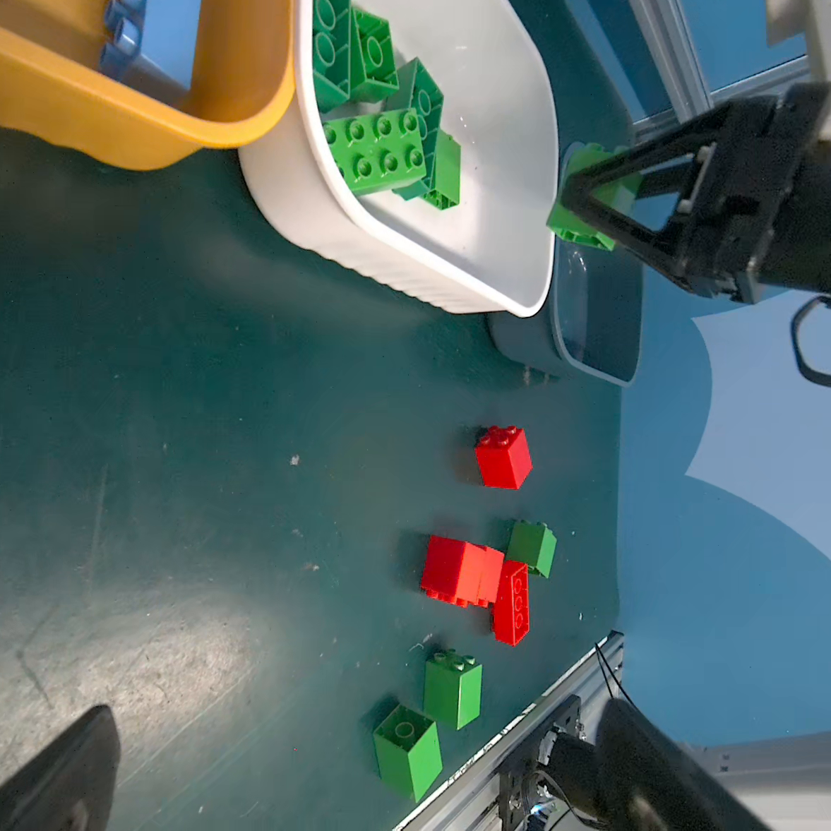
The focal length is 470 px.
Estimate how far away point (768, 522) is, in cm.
62.5
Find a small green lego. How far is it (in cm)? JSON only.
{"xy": [376, 140], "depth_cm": 24.8}
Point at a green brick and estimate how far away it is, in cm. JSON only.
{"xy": [404, 735], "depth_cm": 33.2}
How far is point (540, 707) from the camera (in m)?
0.535
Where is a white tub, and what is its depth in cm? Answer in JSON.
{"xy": [471, 255], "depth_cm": 37.3}
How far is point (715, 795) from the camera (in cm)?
6.6
